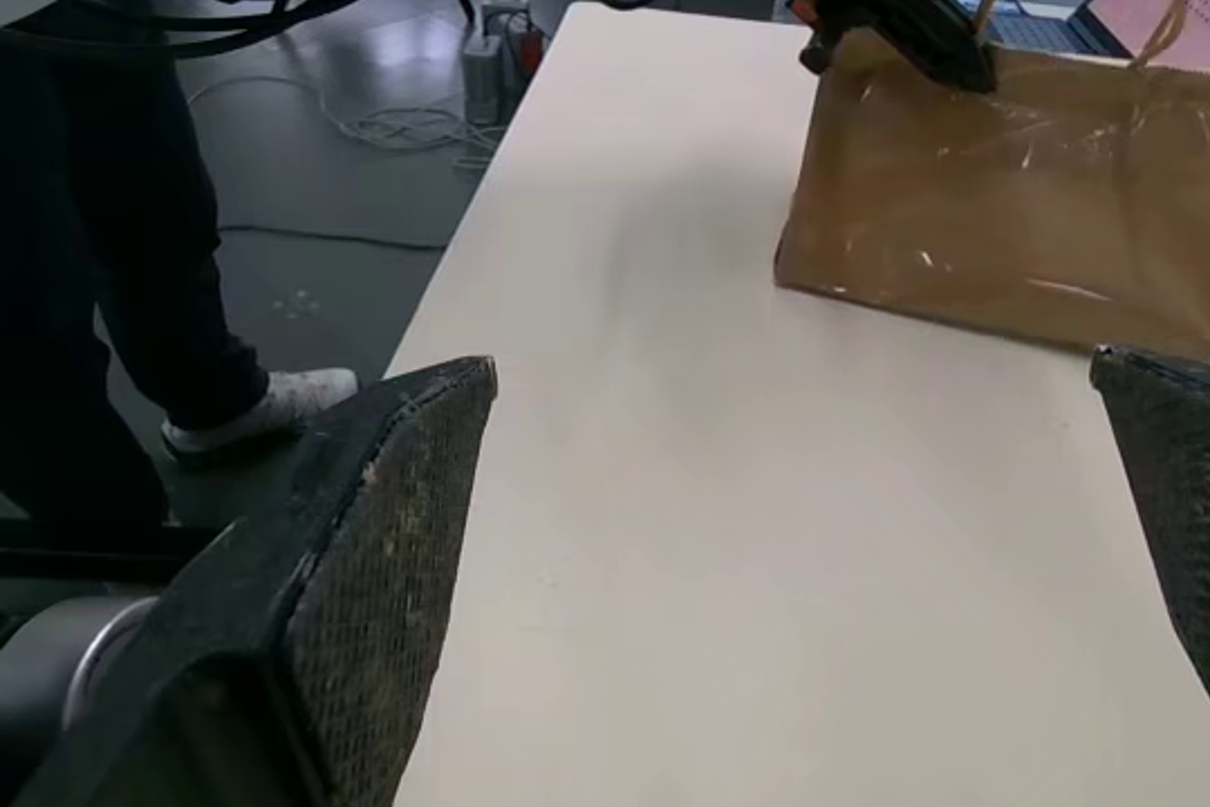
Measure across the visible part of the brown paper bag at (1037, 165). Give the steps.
Real size ≈ 12.5 cm
Edges: (1015, 332), (1052, 56)
Size in pixels = sqrt((1052 - 1015)^2 + (332 - 56)^2) = 278 px
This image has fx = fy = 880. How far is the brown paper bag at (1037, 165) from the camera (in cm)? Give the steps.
Distance = focal length * real size / size in pixels = 880 * 12.5 / 278 = 39.6 cm
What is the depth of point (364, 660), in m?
0.067
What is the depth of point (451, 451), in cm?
8.7
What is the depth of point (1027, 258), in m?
0.406
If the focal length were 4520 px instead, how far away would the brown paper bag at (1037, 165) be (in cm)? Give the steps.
Distance = focal length * real size / size in pixels = 4520 * 12.5 / 278 = 203.2 cm
